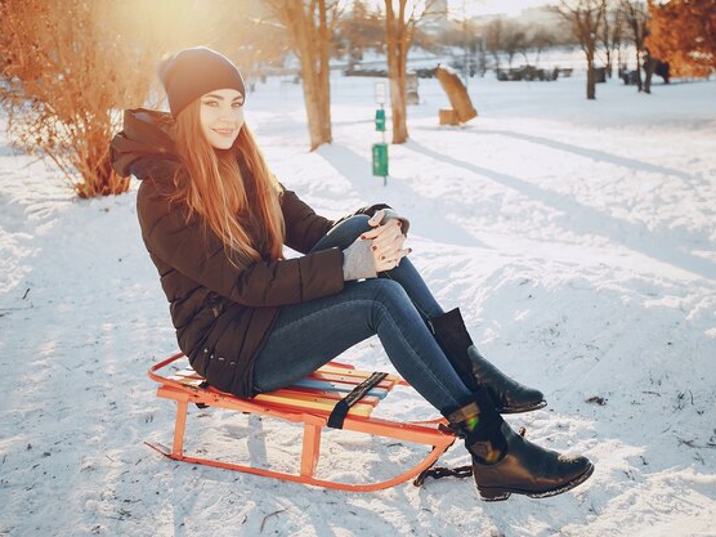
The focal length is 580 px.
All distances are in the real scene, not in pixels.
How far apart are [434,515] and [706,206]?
6.67 m

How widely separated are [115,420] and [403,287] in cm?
182

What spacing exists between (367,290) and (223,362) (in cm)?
69

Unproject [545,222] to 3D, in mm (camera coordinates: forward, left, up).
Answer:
(7433, -2424, 599)

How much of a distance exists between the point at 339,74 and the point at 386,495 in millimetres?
56000

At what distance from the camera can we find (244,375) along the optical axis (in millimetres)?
2474

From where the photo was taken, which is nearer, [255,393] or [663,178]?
[255,393]

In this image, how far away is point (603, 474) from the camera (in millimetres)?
2598

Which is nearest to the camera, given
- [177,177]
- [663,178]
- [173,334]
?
[177,177]

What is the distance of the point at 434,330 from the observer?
8.24 feet

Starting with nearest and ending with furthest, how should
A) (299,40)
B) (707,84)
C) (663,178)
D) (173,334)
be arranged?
(173,334) → (663,178) → (299,40) → (707,84)

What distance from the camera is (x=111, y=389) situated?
11.9 ft

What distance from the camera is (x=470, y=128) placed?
55.5ft

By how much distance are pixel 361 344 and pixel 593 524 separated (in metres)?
2.16

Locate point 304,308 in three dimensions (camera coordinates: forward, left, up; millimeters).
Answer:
(2441, 223, -168)

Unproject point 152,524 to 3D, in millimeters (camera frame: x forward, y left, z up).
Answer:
(2404, 841, -1051)

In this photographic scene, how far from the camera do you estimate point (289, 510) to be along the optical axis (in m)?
2.45

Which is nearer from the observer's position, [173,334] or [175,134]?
[175,134]

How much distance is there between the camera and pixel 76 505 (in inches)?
100

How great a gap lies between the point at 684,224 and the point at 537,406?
5634 millimetres

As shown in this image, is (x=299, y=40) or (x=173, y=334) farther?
(x=299, y=40)

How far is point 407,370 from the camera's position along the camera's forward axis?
2.32 m

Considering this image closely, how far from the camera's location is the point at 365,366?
3.91 metres
